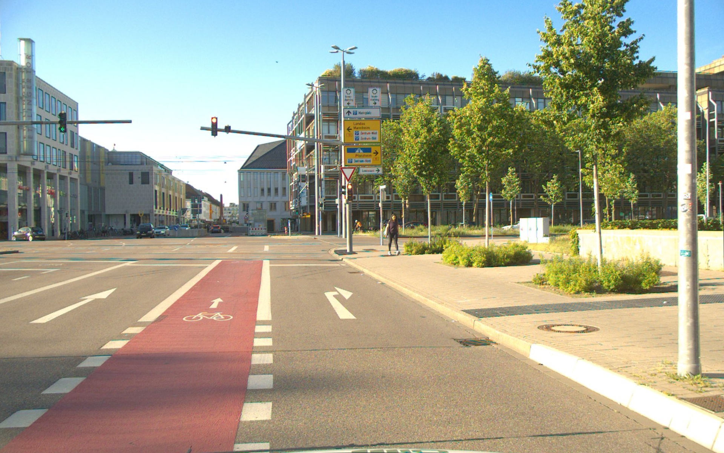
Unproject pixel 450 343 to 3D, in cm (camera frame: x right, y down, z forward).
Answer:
(108, 150, 794)

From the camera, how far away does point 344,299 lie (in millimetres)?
12701

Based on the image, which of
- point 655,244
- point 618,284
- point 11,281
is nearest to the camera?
point 618,284

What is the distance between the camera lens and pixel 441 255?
24190mm

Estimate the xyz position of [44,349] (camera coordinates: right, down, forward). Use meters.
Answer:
(-4.01, 1.50, 7.54)

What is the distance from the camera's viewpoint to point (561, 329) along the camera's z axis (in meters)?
8.03

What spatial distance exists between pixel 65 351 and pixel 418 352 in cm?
432

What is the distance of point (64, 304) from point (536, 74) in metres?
10.8

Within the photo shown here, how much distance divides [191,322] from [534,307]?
5532 mm

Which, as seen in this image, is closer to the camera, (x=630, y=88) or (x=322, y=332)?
(x=322, y=332)

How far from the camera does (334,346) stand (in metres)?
7.73

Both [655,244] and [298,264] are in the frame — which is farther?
[298,264]

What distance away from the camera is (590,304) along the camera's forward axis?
1007 centimetres

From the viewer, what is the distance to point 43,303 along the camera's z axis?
11.7 m

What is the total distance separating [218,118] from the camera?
2801cm

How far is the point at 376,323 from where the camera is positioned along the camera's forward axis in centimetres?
971

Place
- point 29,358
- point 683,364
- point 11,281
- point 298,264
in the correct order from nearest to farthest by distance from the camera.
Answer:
point 683,364, point 29,358, point 11,281, point 298,264

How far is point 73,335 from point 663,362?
7.36m

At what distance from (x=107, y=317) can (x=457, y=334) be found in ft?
19.1

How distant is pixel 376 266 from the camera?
20.2 metres

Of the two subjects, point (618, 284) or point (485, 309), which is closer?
point (485, 309)

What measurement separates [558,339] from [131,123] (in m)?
24.3

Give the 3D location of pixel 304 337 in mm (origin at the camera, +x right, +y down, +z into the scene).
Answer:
(-866, 1493, 8335)
